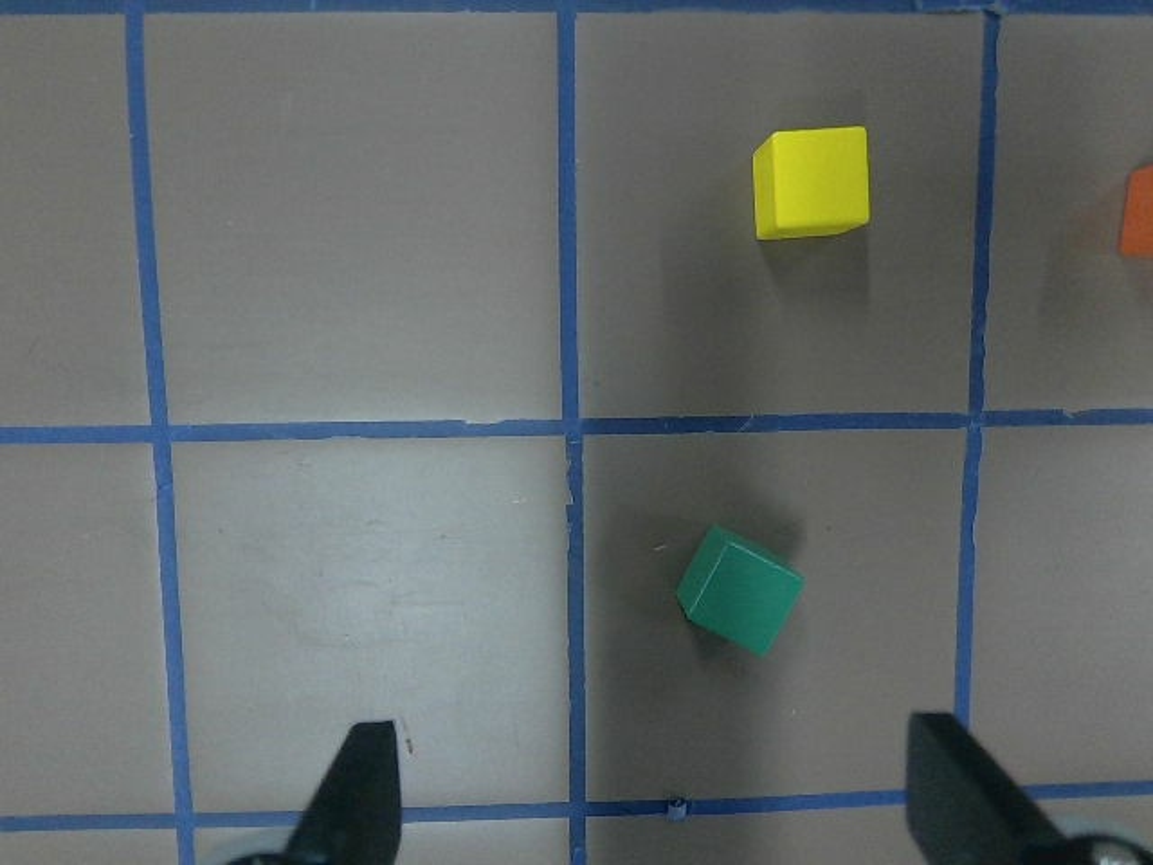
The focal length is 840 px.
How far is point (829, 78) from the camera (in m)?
0.476
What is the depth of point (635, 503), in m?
0.499
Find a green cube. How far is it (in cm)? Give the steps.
Position in the image: (739, 590)
Edge pixels: (689, 566), (787, 615)
Size in pixels = sqrt((787 - 689)^2 + (615 - 566)^2) = 110 px
Real size ≈ 6.0 cm
Depth = focal length * real size / size in pixels = 840 * 6.0 / 110 = 45.8 cm
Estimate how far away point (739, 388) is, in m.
0.494
